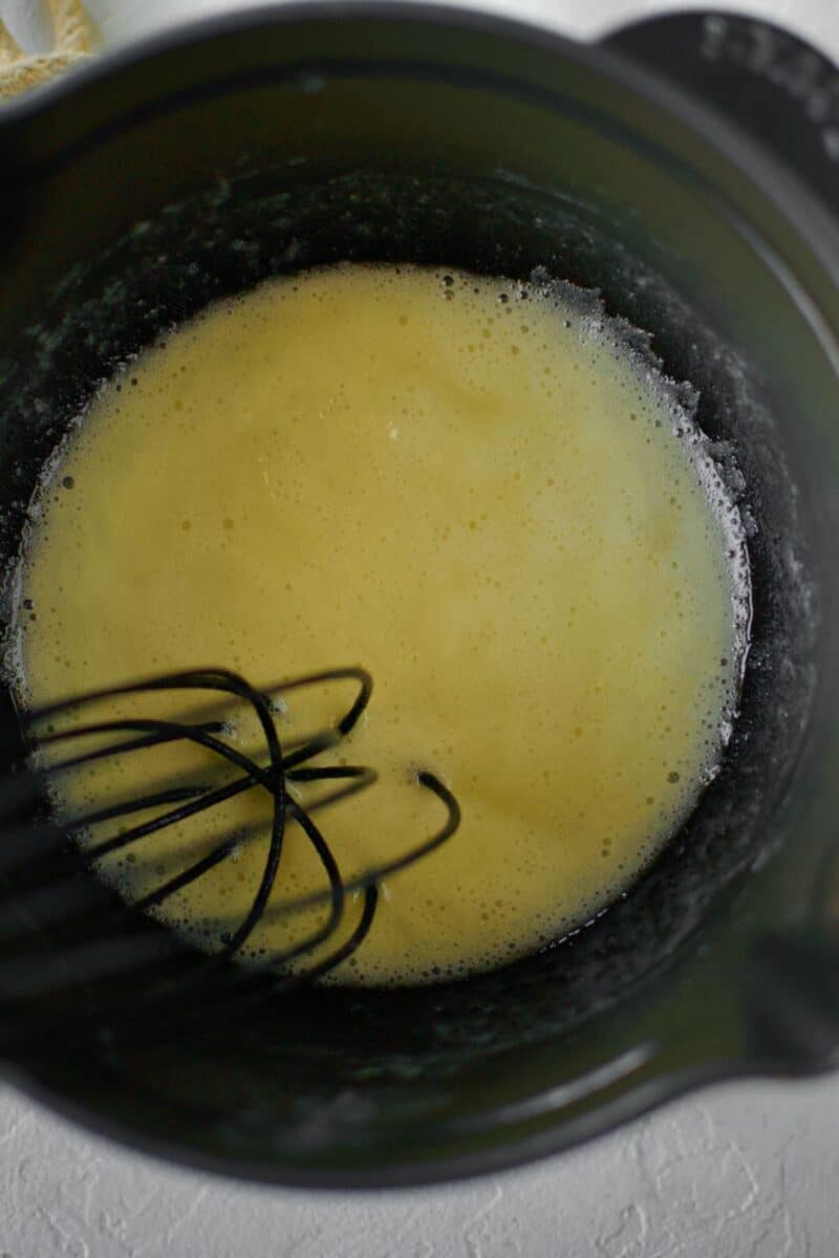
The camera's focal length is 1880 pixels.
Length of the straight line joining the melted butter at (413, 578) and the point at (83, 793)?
About 7.9 centimetres
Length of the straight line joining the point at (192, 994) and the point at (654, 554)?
About 12.4 centimetres
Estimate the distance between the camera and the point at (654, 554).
About 37.1 centimetres
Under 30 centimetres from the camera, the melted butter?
No
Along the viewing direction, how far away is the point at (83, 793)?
About 37.5 centimetres
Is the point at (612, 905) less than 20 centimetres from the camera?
No
